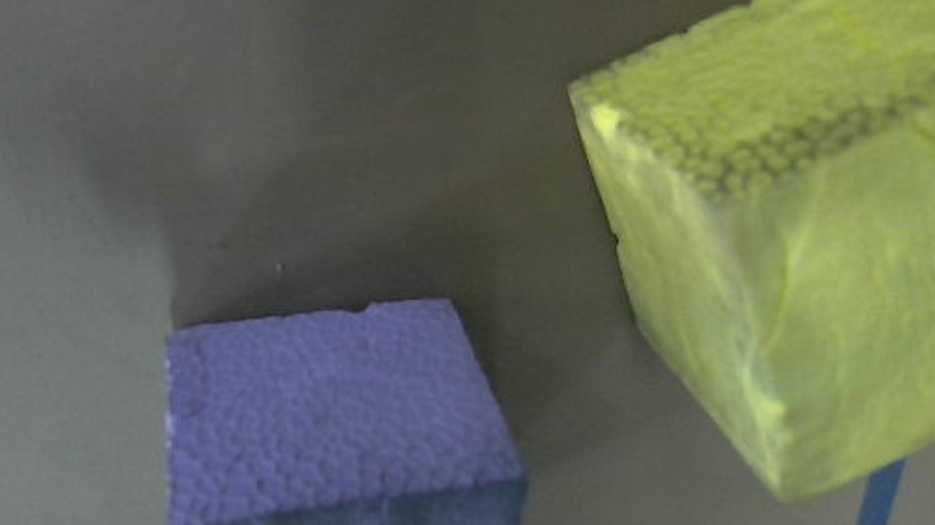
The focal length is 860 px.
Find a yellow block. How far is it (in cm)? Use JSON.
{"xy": [788, 231], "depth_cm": 11.6}
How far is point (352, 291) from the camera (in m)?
0.179
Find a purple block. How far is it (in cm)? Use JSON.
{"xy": [345, 512], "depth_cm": 13.2}
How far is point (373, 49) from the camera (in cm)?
15.4
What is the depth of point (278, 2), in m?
0.148
